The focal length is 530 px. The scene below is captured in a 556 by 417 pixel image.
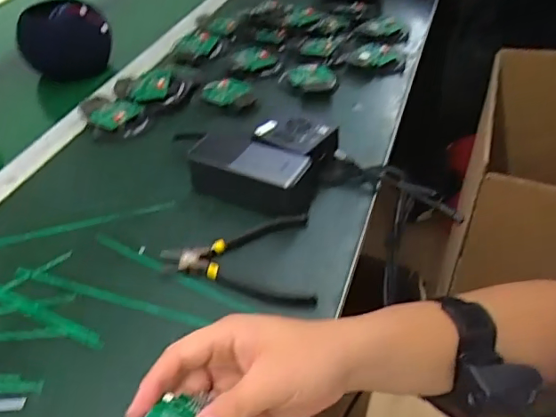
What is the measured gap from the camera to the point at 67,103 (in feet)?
2.714

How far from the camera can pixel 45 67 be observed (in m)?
0.817

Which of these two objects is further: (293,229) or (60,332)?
(293,229)

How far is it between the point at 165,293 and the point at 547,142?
0.820m

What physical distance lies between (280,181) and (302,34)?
41.3cm

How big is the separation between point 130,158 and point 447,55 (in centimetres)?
82.1

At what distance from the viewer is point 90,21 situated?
782mm

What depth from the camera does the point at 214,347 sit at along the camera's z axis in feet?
1.150

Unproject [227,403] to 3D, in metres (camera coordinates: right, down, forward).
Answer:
(-0.032, 0.122, 0.330)

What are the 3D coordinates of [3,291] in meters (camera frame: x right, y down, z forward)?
(-0.255, 0.077, 0.491)

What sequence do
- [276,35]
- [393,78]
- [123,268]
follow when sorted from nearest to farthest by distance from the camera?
[123,268], [393,78], [276,35]

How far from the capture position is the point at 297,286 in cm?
47.8

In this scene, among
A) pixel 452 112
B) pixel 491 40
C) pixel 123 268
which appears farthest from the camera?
pixel 452 112

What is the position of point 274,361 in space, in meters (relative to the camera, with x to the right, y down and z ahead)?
(-0.002, 0.100, 0.343)

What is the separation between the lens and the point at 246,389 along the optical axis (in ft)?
1.096

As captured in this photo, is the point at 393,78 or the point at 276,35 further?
the point at 276,35

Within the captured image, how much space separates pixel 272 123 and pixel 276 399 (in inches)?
13.53

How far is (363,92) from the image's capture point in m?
0.742

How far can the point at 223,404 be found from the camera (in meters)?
0.329

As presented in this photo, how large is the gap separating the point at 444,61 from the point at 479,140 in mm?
310

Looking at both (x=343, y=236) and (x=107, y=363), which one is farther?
(x=343, y=236)

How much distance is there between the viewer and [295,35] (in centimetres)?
85.1

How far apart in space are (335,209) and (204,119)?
0.747ft
